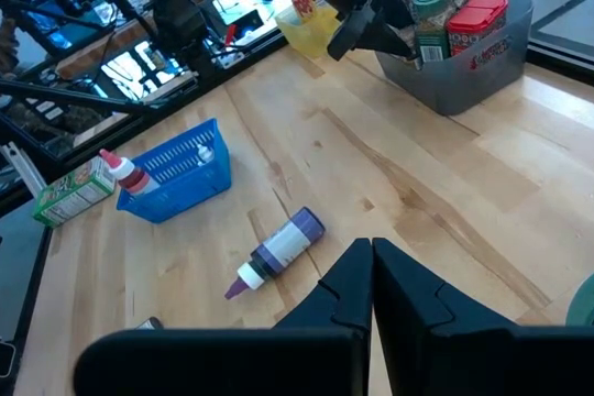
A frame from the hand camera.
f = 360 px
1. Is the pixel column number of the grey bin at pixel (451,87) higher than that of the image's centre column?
yes
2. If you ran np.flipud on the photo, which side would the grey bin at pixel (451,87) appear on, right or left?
right
